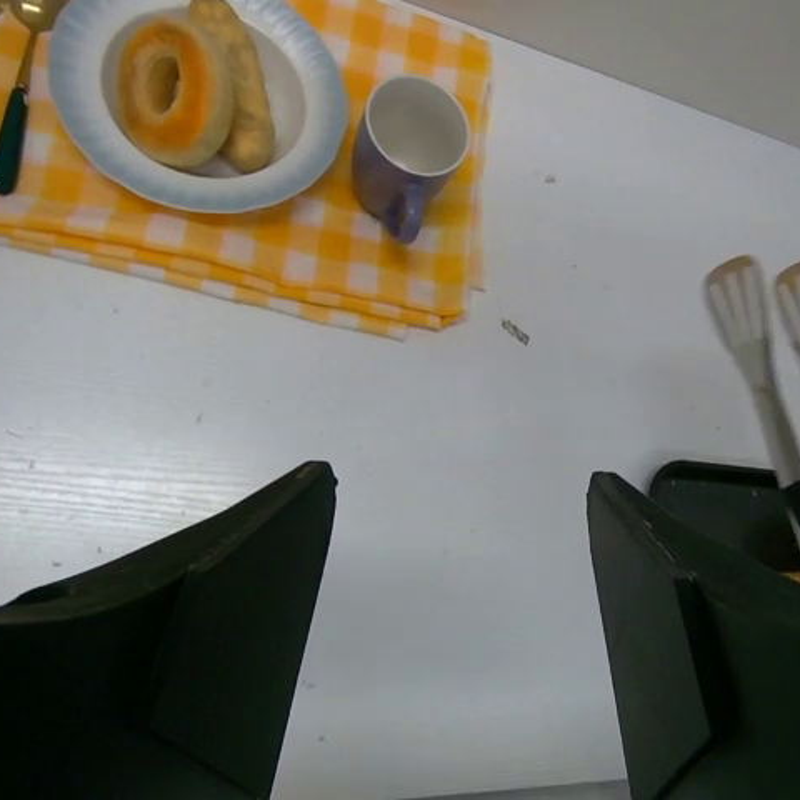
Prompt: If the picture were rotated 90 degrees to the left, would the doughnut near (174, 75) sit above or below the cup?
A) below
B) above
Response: A

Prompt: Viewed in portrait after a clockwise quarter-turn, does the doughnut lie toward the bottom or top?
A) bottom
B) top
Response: B

